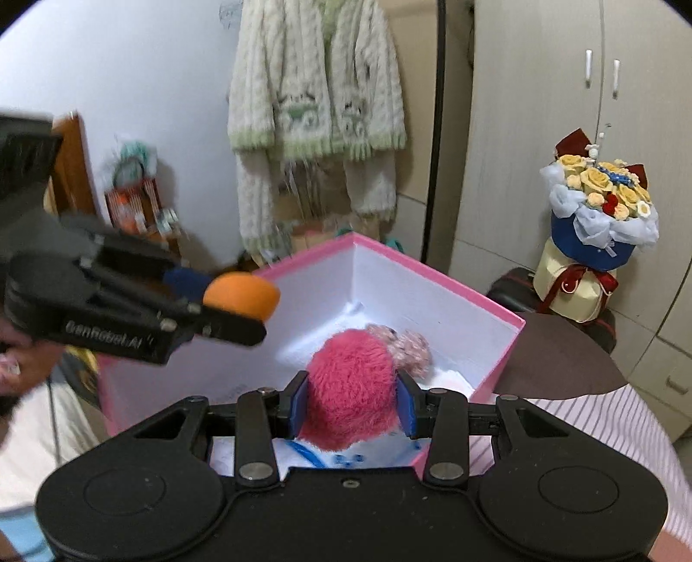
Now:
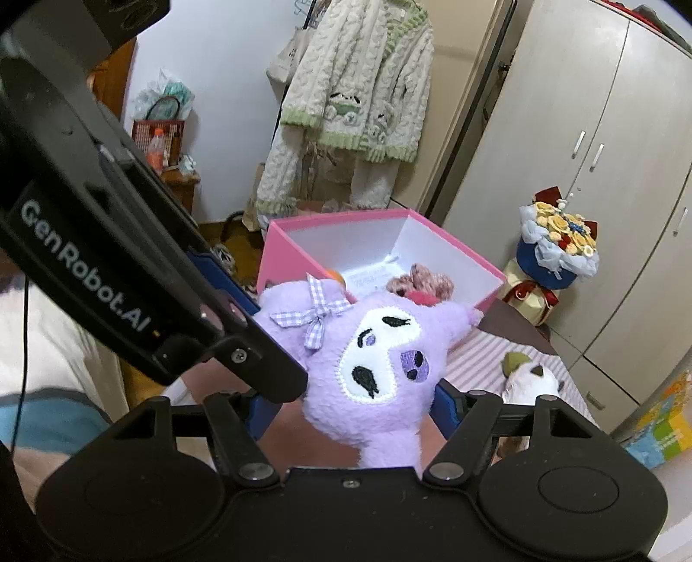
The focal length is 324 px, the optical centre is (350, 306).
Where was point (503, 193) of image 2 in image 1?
[519, 155]
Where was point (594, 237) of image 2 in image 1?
[644, 185]
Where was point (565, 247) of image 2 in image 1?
[612, 212]
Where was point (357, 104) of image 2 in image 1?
[312, 102]
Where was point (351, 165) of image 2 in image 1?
[342, 169]
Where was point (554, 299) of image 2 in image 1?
[612, 282]
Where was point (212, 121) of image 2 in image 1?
[186, 167]
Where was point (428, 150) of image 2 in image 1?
[421, 126]
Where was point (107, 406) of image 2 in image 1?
hidden
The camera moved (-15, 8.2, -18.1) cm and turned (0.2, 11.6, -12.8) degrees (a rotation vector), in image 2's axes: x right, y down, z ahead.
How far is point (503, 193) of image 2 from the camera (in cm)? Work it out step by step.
In image 1: (519, 155)
Lens distortion: too large to triangulate
Estimated depth ≈ 95.9 cm
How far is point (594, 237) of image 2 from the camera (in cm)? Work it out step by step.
In image 1: (644, 185)
Lens distortion: too large to triangulate
Estimated depth ≈ 70.4 cm
